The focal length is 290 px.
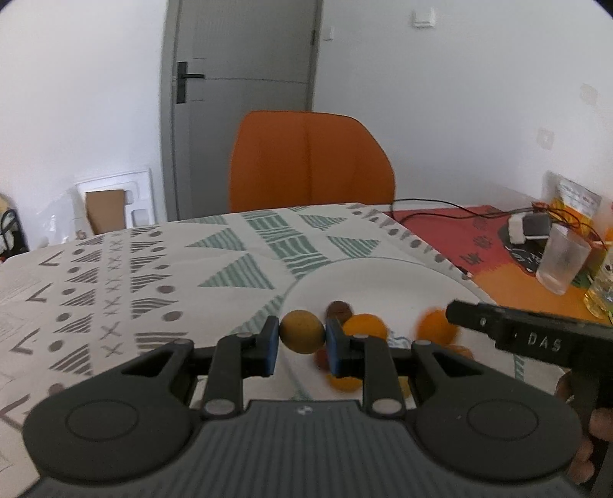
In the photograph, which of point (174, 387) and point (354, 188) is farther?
point (354, 188)

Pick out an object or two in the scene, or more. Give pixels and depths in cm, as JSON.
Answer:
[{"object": "dull yellow-brown fruit", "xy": [302, 336], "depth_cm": 13.6}, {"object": "grey door", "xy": [245, 96], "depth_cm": 139.6}, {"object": "white plate", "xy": [402, 276], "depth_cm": 29.1}, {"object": "orange chair", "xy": [310, 161], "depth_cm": 75.4}]

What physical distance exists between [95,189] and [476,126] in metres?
1.787

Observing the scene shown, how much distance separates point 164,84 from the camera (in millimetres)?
1160

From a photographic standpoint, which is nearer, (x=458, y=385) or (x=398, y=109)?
(x=458, y=385)

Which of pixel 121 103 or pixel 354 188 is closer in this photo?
pixel 354 188

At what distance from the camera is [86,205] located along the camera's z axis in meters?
1.225

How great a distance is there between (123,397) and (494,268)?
49.9 centimetres

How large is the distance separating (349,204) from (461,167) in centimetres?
56.0

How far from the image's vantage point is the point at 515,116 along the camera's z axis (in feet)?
1.913

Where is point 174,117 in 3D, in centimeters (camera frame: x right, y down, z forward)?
(-69.2, -74.4, 128.5)

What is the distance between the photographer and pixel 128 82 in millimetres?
1067

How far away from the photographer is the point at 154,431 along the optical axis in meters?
0.046

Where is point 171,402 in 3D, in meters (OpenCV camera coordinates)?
(-0.032, 0.035, 0.056)

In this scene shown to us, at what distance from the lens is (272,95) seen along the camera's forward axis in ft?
4.778

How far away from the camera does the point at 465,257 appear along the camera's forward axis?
0.419 m

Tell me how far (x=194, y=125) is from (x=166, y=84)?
29.4 cm

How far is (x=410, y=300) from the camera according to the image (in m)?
0.280
